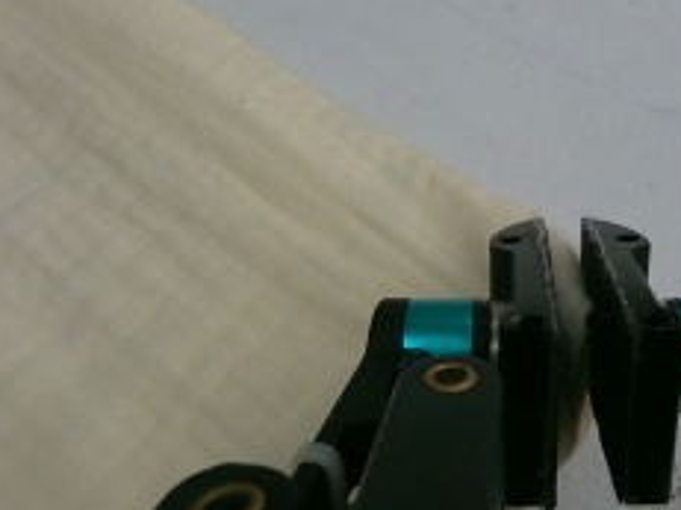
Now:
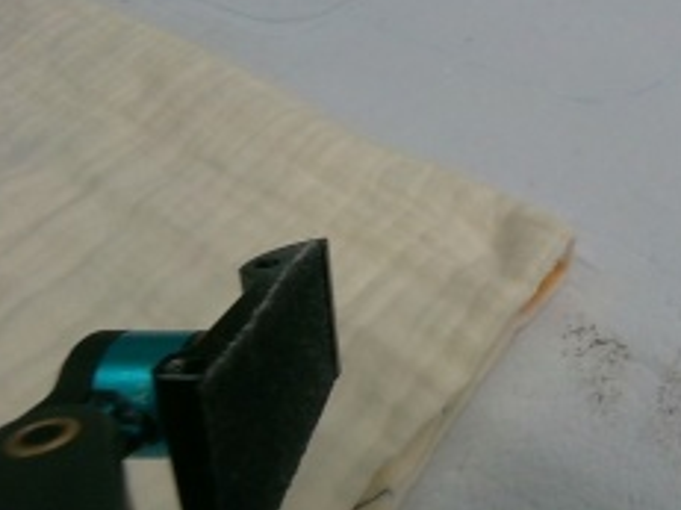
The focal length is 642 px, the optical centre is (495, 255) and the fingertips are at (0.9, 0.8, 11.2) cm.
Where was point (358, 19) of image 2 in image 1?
out of view
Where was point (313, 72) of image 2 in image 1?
[304, 28]
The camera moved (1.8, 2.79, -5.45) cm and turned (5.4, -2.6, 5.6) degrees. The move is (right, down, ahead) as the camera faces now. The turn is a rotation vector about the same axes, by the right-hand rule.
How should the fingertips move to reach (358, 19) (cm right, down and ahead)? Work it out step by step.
Same point in image 1: out of view, so can't triangulate
Depth by eye ≈ 26.3 cm
Right of the camera = (x - centre x) * depth / focal length = (358 - 495) * 26.3 / 642 = -5.6 cm
Down from the camera = (y - centre y) * depth / focal length = (19 - 255) * 26.3 / 642 = -9.7 cm
Offset = (right, down, depth) - fingertips = (-5.6, -9.7, 26.3) - (0.9, 0.8, 11.2) = (-6.5, -10.5, 15.1) cm
Between the fingers? no
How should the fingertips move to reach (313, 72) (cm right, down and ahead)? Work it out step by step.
Same point in image 1: (304, 28)
Lens distortion: small
Without the rotation = (304, 28) rotated by (-5.4, 2.6, -5.6) degrees = (322, 114)
Disparity in y = 114 - 72 = 42 px
Pixels from centre = 114 - 255 = -141 px
Depth = (focal length * move down - pixels from centre * move ahead) / disparity = (642 * 2.79 - (-141) * (-5.45)) / 42 = (1791.18 - 768.45) / 42 = 1022.73 / 42 = 24.4 cm
Right of the camera = (x - centre x) * depth / focal length = (313 - 495) * 24.4 / 642 = -6.9 cm
Down from the camera = (y - centre y) * depth / focal length = (72 - 255) * 24.4 / 642 = -7.0 cm
Offset = (right, down, depth) - fingertips = (-6.9, -7.0, 24.4) - (0.9, 0.8, 11.2) = (-7.8, -7.8, 13.2) cm
Between the fingers? no
